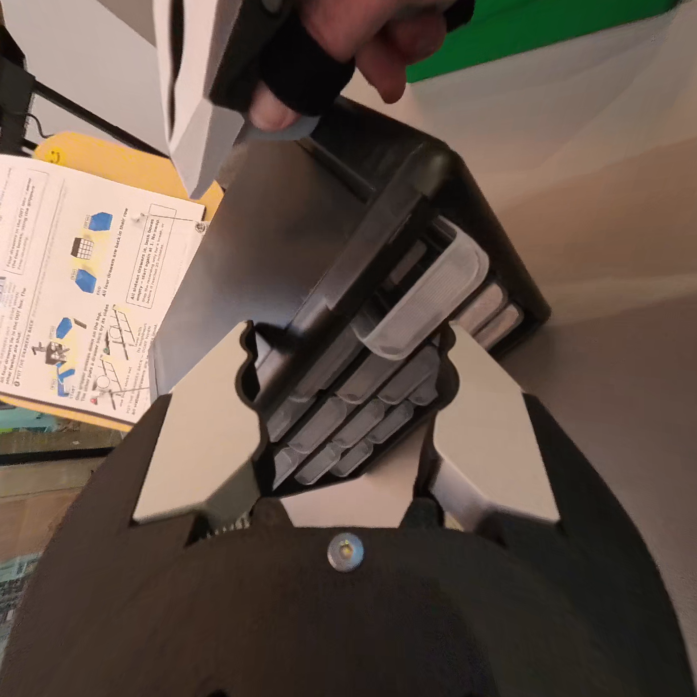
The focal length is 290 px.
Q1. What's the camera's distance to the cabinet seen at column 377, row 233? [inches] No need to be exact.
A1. 4 in

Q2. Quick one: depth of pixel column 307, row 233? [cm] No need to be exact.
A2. 14 cm

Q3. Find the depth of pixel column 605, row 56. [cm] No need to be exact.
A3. 25 cm

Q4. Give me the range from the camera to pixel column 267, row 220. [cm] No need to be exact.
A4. 16 cm

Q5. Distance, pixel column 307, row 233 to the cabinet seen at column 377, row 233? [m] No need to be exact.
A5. 0.04 m

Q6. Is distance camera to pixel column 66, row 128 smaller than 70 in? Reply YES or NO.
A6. NO

